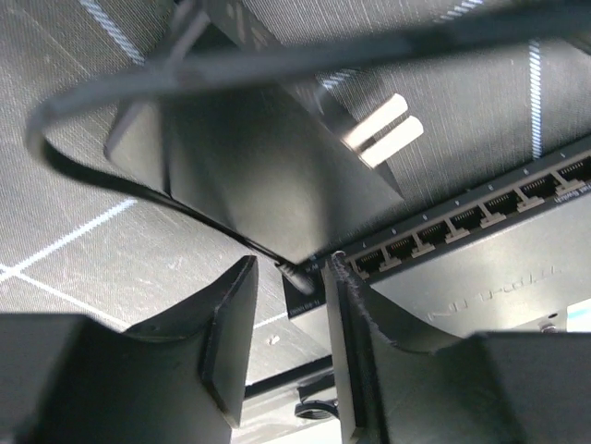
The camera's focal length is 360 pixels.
Depth to the surface at (410,90), please. [cm] about 11.7 cm
Find out if the switch at pixel (480,268) is farther than 40 cm from the camera no
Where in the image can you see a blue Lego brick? can't see any blue Lego brick
I want to know how far the power brick at pixel (249,166) is from the camera. [cm] about 9.3 cm
